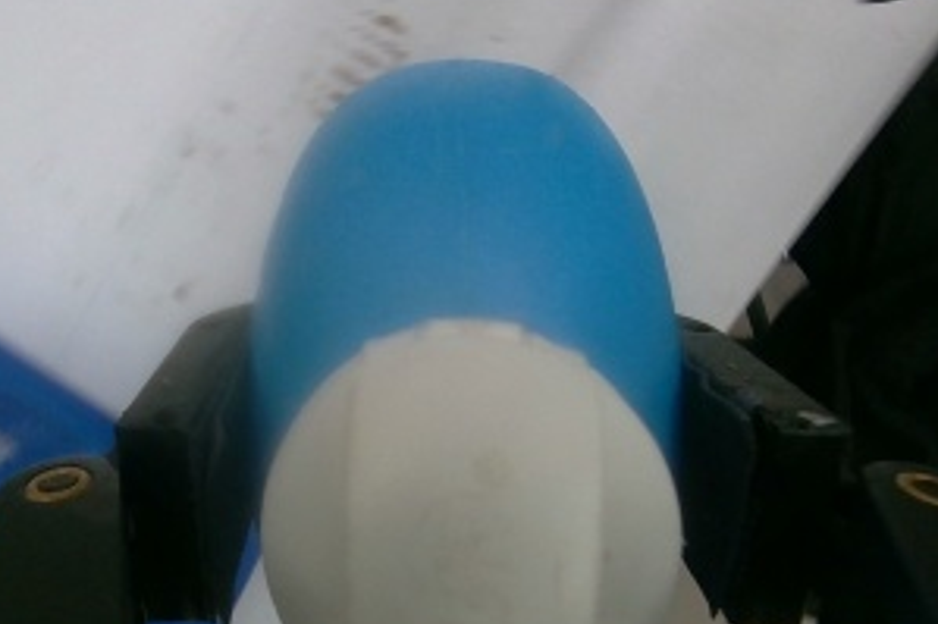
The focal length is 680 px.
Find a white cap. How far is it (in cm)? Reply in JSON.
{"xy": [472, 518], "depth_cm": 6.0}
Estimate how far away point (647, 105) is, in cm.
35.2
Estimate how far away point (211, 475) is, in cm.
7.6
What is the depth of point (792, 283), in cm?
74.0
